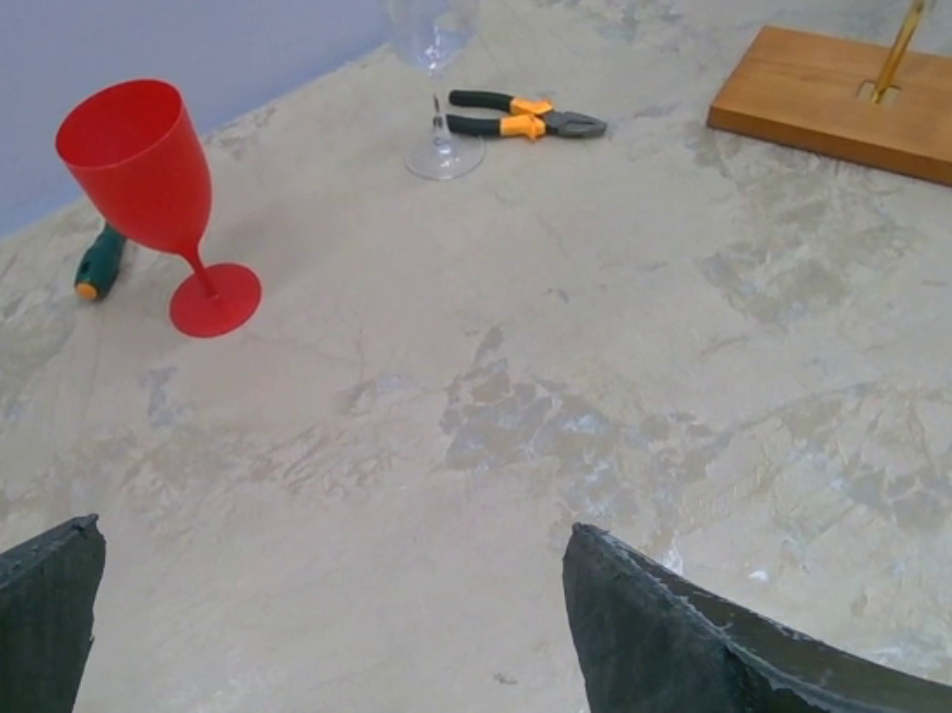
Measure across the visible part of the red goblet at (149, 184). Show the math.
True span ≈ 18.2 cm
Edges: (103, 91), (224, 333)
Apparent span = √((224 - 103)² + (333 - 91)²) = 271 px
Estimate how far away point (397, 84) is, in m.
0.705
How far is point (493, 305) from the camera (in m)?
0.541
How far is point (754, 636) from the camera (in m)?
0.089
